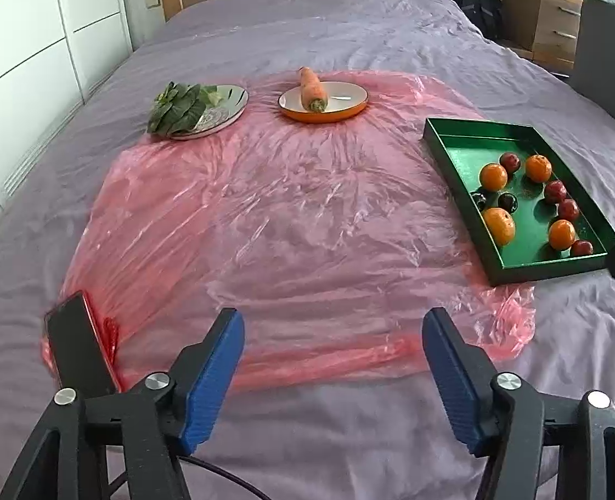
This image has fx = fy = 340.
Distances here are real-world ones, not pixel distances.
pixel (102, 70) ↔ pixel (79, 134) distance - 1006 mm
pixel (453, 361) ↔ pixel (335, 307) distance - 229 mm
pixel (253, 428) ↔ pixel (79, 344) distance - 216 mm
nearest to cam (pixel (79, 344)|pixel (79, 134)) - Pixel (79, 344)
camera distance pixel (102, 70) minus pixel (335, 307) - 938 mm
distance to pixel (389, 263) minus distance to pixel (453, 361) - 253 mm
